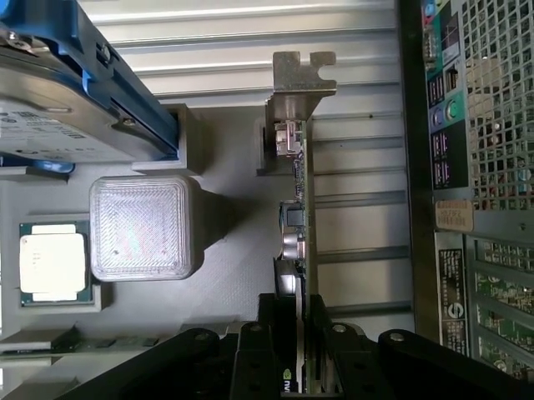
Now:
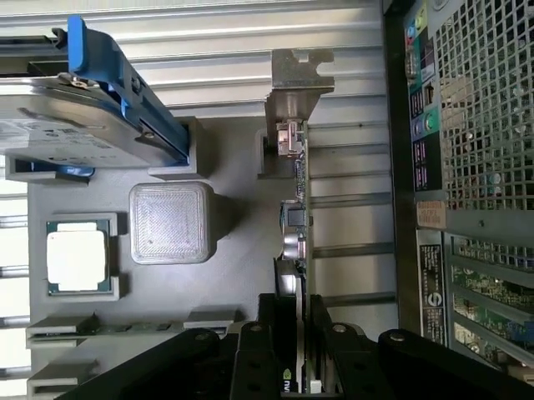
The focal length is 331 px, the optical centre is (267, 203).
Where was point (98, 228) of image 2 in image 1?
[77, 231]
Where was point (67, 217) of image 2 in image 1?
[43, 218]
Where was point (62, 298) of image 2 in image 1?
[37, 310]
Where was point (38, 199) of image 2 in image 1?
[11, 198]
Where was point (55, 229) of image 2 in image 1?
[29, 232]
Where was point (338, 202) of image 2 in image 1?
[346, 201]
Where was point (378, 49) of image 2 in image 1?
[391, 31]
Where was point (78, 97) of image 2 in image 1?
[27, 66]
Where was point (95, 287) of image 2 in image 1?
[74, 297]
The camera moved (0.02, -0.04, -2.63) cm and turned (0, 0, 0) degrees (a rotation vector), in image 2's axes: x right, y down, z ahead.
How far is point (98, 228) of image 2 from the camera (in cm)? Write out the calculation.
Same point in image 1: (77, 231)
Lens distortion: small
Without the rotation = (77, 231) rotated by (0, 0, 0) degrees = (77, 231)
Disparity in x = 77 - 98 = -21 px
Pixels from centre = 77 - 267 = -190 px
Depth = (focal length * move right - pixels from centre * move ahead) / disparity = (331 * 0.02 - (-190) * (-2.63)) / (-21) = (6.62 - 499.7) / (-21) = -493.08 / (-21) = 23.5 cm
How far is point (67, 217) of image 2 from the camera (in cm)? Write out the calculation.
Same point in image 1: (43, 218)
Lens distortion: small
Without the rotation = (43, 218) rotated by (0, 0, 0) degrees = (43, 218)
Disparity in x = 43 - 67 = -24 px
Pixels from centre = 43 - 267 = -224 px
Depth = (focal length * move right - pixels from centre * move ahead) / disparity = (331 * 0.02 - (-224) * (-2.63)) / (-24) = (6.62 - 589.12) / (-24) = -582.5 / (-24) = 24.3 cm
